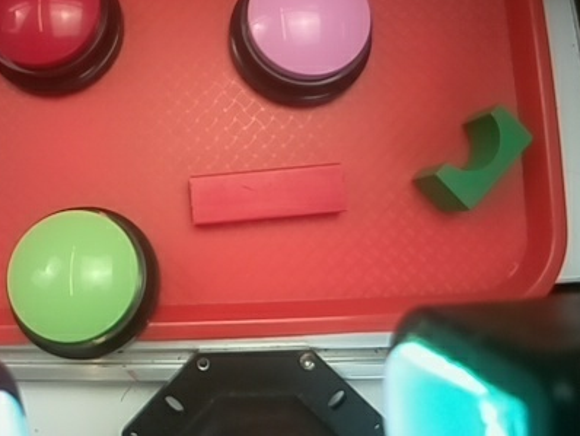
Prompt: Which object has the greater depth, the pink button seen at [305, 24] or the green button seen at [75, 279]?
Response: Of the pink button seen at [305, 24] and the green button seen at [75, 279], the camera is farther from the pink button.

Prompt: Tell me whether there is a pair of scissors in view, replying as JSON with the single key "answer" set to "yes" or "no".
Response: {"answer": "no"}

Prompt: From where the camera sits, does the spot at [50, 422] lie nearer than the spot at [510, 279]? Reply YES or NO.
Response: YES.

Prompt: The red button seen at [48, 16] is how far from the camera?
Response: The red button seen at [48, 16] sits 9.8 inches from the camera.

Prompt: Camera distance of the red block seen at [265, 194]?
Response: Measured from the camera, the red block seen at [265, 194] is 11.3 inches away.

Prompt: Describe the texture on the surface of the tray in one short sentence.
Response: The tray has a raised crisscross pattern on its surface.

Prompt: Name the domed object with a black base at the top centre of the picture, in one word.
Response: Button

